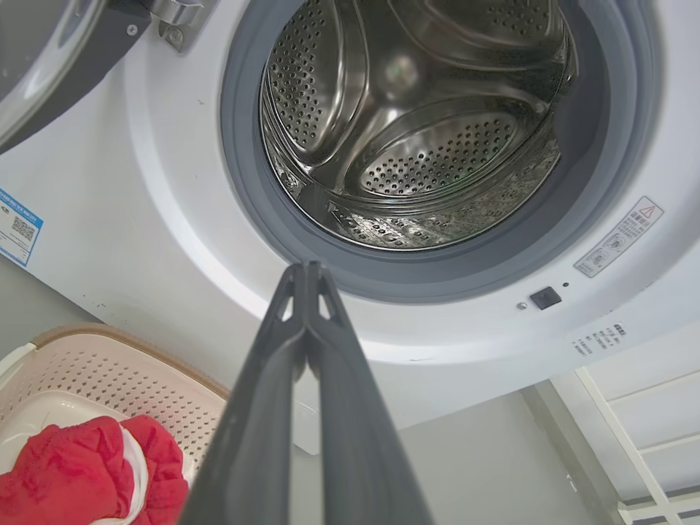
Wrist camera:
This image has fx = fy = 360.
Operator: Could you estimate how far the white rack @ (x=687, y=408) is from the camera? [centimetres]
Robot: 172.4 centimetres
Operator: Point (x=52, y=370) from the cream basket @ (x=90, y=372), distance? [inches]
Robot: 1.6 inches
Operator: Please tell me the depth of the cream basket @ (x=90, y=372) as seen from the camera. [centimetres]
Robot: 40.2 centimetres
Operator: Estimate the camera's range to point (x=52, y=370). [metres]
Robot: 0.376 metres
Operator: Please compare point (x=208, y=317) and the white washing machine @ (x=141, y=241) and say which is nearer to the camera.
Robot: The white washing machine @ (x=141, y=241)
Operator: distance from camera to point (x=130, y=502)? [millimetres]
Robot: 343 millimetres
